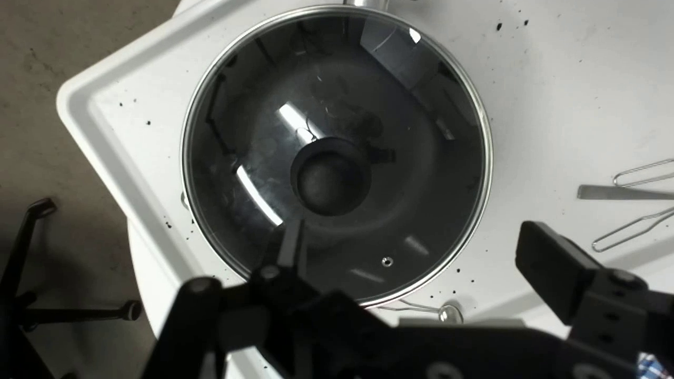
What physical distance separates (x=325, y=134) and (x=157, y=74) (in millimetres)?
188

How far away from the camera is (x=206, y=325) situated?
3.63 inches

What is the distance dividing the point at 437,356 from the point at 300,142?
0.357 m

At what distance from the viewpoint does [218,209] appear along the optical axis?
0.375m

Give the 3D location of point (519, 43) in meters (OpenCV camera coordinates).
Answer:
(0.178, -0.145, 0.381)

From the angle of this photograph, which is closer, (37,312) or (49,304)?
(37,312)

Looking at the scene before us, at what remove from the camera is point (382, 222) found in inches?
16.78

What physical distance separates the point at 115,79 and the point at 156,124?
60mm

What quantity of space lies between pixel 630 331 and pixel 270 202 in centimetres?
37.3

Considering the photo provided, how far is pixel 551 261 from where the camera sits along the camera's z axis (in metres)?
0.136

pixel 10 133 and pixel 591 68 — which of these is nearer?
pixel 591 68

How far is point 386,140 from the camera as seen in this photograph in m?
0.408

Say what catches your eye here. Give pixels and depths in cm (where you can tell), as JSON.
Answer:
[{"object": "white tray", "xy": [152, 163], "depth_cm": 43.6}, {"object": "glass lid", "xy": [337, 157]}]

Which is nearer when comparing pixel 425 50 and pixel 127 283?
pixel 425 50

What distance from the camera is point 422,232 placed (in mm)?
388

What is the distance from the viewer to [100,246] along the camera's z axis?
1.328 metres

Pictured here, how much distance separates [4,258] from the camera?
135.8 centimetres

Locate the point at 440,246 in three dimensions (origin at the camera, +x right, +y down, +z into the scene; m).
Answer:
(0.090, 0.050, 0.344)
